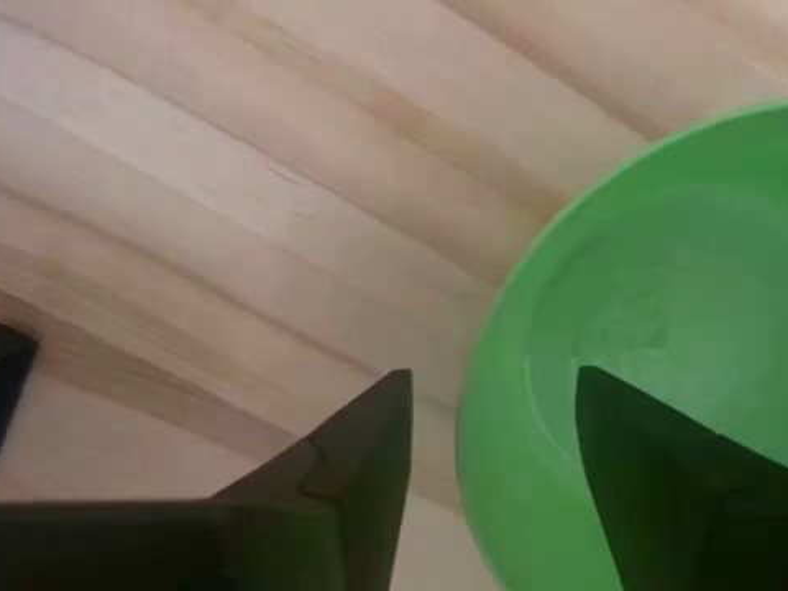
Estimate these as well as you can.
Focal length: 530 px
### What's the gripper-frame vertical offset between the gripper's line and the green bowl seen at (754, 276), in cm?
Up 1.3 cm

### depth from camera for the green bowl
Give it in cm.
About 13.6 cm

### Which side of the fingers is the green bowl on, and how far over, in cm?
Right 6.8 cm

